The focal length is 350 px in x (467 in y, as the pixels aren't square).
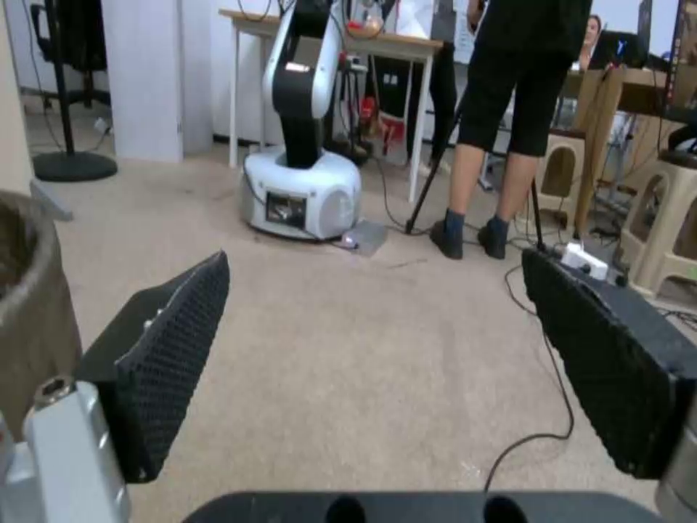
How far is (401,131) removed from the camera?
11.055 feet

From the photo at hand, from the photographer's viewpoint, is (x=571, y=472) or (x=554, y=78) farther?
(x=554, y=78)

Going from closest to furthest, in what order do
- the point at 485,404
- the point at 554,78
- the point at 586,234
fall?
1. the point at 485,404
2. the point at 554,78
3. the point at 586,234

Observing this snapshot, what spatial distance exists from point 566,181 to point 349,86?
208.5cm

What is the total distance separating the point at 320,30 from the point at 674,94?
1569 mm

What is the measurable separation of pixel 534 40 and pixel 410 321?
1033mm

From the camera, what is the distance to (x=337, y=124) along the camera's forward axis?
3.526 metres

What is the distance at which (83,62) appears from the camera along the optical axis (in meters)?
2.644

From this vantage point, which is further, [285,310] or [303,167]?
[303,167]

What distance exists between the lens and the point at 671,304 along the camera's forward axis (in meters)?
1.551

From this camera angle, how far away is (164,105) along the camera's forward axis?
2.217 m

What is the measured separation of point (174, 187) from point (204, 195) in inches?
7.32

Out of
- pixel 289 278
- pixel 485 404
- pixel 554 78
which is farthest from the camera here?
pixel 554 78

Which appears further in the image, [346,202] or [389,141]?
[389,141]

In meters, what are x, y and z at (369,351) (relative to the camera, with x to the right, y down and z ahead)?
(0.055, 0.187, 0.968)

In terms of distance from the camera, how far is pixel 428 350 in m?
1.016

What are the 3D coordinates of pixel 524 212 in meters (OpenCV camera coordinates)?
(1.150, -0.238, 2.305)

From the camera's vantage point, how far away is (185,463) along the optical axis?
62.5 centimetres

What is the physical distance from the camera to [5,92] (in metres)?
1.188

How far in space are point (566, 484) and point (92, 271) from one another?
134.3 cm

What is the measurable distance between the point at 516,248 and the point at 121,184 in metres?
2.079

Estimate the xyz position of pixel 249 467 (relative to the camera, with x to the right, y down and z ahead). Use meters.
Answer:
(-0.184, 0.284, 0.639)

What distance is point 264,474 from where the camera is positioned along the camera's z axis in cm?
63.2
